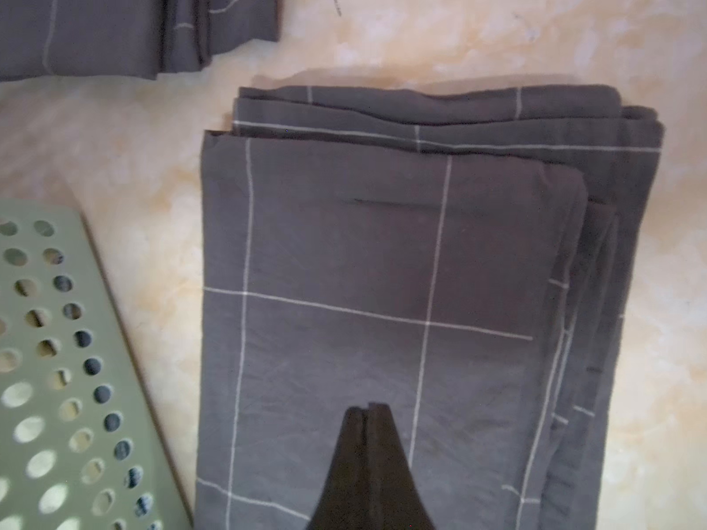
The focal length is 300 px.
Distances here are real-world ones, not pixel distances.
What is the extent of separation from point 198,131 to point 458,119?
0.436 ft

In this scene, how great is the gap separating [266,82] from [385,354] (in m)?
0.137

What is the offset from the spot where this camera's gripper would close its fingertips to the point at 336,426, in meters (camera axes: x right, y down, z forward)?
(-0.011, 0.022, 0.048)

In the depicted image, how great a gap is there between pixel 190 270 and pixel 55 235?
7.9 centimetres

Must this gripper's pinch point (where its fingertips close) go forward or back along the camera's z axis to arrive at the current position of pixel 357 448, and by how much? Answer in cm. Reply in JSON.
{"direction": "back", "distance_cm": 2.1}

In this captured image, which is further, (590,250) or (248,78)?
(248,78)

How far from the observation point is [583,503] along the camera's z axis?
127 millimetres

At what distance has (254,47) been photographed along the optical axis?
0.494 ft

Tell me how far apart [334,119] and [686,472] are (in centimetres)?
20.8

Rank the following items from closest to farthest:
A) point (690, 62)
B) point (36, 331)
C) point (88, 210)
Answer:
point (690, 62) → point (36, 331) → point (88, 210)

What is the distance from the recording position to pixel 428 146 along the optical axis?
0.127 metres

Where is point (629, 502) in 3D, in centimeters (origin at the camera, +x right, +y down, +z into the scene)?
(12.2, 9.8, 12.8)

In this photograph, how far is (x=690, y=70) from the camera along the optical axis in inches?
4.54

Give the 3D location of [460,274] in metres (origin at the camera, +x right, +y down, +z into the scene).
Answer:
(0.046, 0.004, 0.127)

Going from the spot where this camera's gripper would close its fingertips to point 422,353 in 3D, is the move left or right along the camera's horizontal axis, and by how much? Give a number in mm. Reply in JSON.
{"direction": "right", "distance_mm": 28}

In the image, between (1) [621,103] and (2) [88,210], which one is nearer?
(1) [621,103]

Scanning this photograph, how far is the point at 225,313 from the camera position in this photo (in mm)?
149

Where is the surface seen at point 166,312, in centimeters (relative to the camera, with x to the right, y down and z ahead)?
(-10.7, 2.5, 17.4)

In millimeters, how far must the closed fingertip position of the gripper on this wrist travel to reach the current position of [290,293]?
66

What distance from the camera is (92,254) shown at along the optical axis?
0.597 feet

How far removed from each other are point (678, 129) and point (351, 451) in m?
0.169

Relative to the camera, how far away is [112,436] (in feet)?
0.517

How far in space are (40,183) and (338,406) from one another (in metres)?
0.222

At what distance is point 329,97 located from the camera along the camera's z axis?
0.441 feet

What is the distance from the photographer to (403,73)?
137 mm

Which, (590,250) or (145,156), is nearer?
(590,250)

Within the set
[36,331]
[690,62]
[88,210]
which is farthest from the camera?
[88,210]
